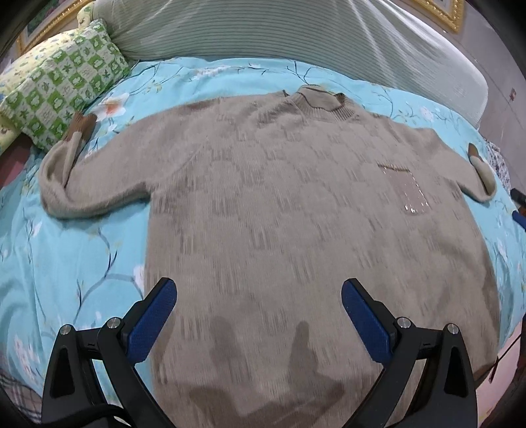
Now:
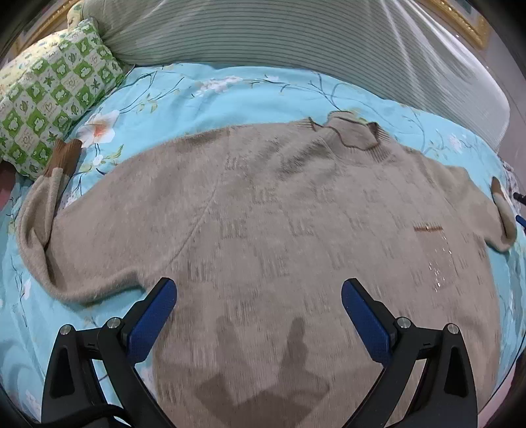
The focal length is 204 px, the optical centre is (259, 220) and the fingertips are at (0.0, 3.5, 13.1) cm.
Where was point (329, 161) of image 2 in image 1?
[297, 115]
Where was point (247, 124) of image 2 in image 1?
[234, 96]
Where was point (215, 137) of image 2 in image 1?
[208, 104]
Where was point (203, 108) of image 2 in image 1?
[199, 87]
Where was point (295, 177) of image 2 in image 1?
[269, 125]
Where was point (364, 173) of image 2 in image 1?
[329, 126]
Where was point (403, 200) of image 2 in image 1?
[366, 145]
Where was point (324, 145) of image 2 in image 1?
[292, 103]
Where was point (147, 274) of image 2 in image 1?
[154, 185]
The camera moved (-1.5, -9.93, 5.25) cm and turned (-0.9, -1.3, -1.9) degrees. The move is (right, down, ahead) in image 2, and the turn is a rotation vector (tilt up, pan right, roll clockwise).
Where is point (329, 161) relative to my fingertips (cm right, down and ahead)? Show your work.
In image 1: (297, 115)
Lens distortion: too large to triangulate
Depth by eye: about 24.5 cm
Right of the camera: about 9.1 cm
Down from the camera: about -7.6 cm
Offset = (right, down, depth) - fingertips = (9.1, -7.6, 24.5) - (0.0, 3.5, 13.1) = (9.1, -11.1, 11.4) cm
Between the fingers? no
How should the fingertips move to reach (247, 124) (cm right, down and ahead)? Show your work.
In image 1: (234, 96)
Lens distortion: too large to triangulate
Depth by eye: about 26.5 cm
Right of the camera: about -1.8 cm
Down from the camera: about -13.5 cm
Offset = (right, down, depth) - fingertips = (-1.8, -13.5, 26.5) - (0.0, 3.5, 13.1) = (-1.8, -17.0, 13.4) cm
Between the fingers? no
